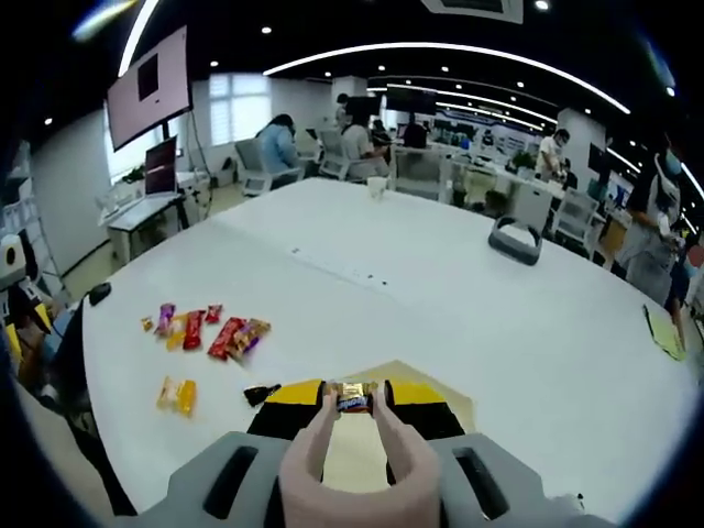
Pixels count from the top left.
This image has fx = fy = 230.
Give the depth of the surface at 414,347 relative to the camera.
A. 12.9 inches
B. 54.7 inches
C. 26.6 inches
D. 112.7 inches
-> A. 12.9 inches
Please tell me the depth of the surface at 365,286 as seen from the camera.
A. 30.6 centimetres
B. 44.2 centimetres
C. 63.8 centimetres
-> B. 44.2 centimetres
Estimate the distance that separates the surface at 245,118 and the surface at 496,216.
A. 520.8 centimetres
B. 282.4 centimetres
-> A. 520.8 centimetres
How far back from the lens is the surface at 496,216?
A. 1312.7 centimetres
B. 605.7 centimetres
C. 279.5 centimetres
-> C. 279.5 centimetres
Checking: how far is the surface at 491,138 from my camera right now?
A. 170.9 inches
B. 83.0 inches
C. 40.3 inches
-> A. 170.9 inches
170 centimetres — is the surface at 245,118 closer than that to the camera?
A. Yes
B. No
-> B. No
